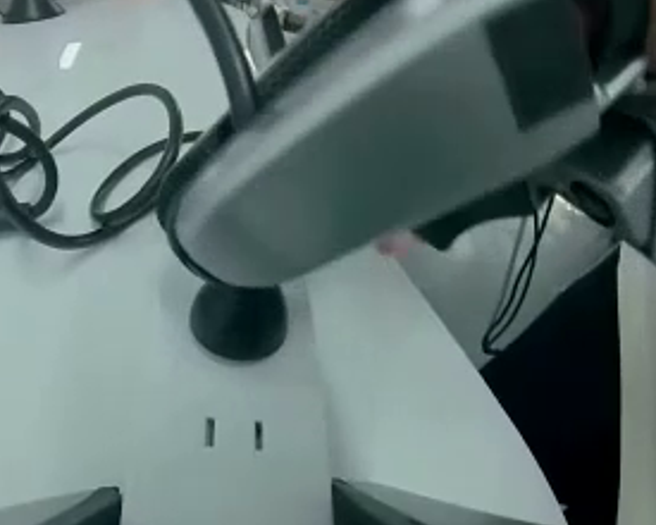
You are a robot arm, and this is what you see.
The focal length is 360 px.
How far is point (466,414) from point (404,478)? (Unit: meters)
0.045 m
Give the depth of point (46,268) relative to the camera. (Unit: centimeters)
The camera is 11.9 cm from point (46,268).
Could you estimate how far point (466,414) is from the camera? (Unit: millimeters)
Close to 151 mm.
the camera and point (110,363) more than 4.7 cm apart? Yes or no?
yes
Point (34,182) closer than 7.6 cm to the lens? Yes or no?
no
